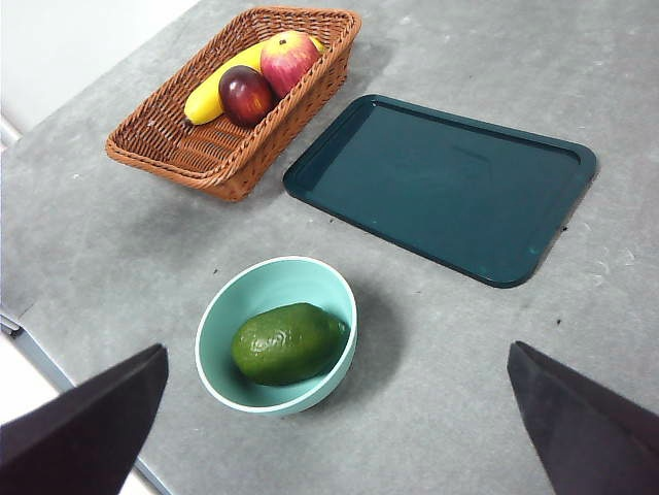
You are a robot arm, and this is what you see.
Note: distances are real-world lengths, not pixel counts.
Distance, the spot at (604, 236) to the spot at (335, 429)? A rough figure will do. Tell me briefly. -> Around 26 cm.
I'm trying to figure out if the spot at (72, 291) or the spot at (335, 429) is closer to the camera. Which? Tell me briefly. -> The spot at (335, 429), it seems.
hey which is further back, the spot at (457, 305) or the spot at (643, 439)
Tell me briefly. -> I think the spot at (457, 305).
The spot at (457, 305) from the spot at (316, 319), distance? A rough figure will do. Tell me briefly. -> Straight line: 11 cm.
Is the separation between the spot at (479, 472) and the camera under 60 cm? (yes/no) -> yes
